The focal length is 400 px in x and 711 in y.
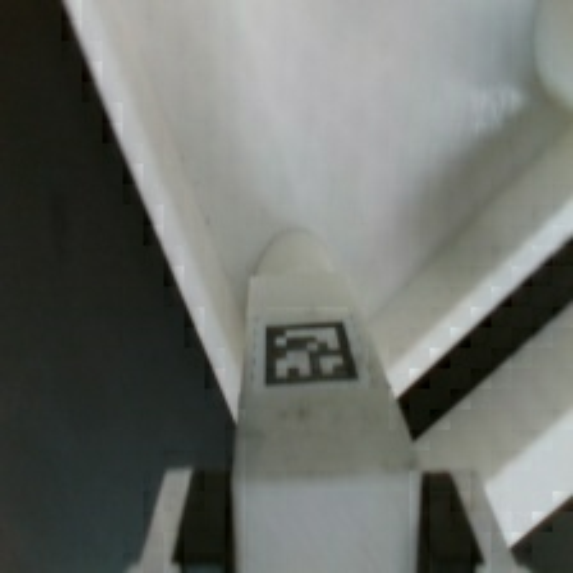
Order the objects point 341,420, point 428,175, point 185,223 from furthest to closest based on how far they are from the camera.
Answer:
1. point 428,175
2. point 185,223
3. point 341,420

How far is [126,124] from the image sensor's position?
116 mm

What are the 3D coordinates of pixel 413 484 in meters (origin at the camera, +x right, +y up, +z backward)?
(0.019, -0.018, -0.063)

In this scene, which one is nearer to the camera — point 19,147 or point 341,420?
point 341,420

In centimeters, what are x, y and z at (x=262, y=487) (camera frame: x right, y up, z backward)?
(-0.4, -1.8, -6.1)

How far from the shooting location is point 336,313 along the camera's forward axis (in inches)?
3.77

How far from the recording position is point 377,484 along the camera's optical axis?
0.062 metres

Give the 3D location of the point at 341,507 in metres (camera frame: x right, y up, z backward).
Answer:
(0.008, -0.020, -0.063)

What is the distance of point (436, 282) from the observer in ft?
0.479

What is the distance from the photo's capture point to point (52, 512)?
6.63 inches

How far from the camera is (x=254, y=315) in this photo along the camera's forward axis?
9.6 cm

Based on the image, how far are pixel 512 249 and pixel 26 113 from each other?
0.541 feet

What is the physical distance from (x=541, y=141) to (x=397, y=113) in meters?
0.055

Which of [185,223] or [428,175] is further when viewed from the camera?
[428,175]

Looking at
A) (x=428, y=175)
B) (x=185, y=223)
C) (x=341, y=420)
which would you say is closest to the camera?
(x=341, y=420)

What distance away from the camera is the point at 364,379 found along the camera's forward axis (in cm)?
7.8

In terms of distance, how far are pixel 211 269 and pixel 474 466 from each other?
0.108 metres

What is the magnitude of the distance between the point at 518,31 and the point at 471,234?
4.2cm

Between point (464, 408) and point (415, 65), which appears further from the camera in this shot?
point (464, 408)

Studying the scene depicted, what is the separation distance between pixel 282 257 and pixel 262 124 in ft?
0.090

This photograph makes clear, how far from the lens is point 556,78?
0.456ft

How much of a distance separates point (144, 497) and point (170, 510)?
4.17 inches

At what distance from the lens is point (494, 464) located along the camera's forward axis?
15.1cm
